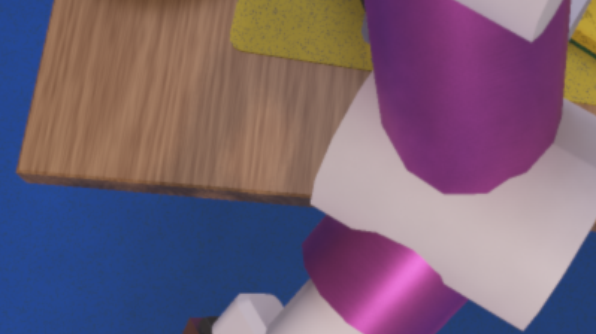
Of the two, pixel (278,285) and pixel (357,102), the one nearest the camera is pixel (357,102).
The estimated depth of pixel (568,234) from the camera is 12.7 inches.
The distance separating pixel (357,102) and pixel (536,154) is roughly 2.7 inches.
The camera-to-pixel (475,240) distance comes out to 13.2 inches.
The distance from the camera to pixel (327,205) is 14.4 inches.
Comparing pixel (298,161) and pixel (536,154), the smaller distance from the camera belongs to pixel (536,154).
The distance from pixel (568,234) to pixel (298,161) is 14.0 inches.
